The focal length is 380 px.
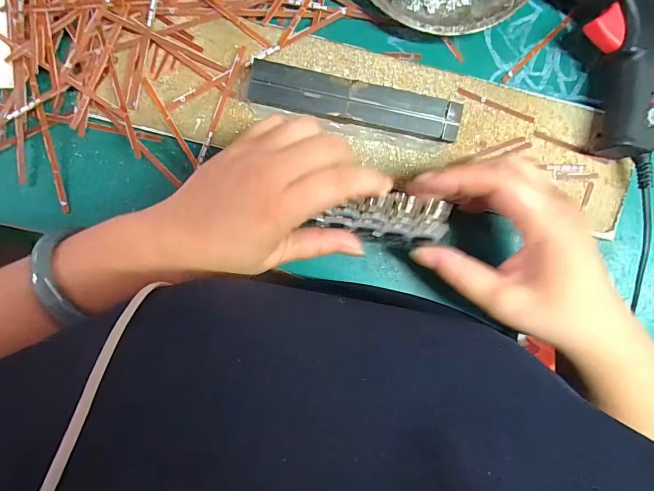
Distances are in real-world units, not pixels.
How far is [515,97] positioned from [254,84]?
0.602 ft

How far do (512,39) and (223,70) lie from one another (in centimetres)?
21.1

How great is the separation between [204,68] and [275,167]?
0.115m

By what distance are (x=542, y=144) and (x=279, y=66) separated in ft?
0.634

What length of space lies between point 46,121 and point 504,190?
0.993ft

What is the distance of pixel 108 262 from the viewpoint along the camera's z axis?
204 millimetres

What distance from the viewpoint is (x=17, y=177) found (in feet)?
0.895

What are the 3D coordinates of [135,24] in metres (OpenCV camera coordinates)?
(-0.126, -0.146, 0.250)

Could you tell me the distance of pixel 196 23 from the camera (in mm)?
257

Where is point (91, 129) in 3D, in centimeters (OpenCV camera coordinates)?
(-16.7, -8.2, 26.9)

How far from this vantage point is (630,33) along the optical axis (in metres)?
0.245

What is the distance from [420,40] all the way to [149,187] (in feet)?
0.741

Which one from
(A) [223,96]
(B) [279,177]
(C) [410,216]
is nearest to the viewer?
(B) [279,177]

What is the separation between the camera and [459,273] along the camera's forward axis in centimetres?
22.0

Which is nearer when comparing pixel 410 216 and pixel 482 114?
pixel 410 216

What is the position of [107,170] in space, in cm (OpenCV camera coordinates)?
(-15.9, -5.5, 27.5)

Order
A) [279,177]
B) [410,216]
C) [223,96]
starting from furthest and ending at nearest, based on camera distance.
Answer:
[223,96], [410,216], [279,177]

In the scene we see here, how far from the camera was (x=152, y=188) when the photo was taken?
27.8cm

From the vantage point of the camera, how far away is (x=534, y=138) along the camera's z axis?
271mm

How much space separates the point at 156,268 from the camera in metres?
0.204

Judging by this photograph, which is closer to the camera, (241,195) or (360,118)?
(241,195)

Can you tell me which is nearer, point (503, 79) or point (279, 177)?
point (279, 177)

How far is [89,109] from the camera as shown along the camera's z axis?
26.0cm
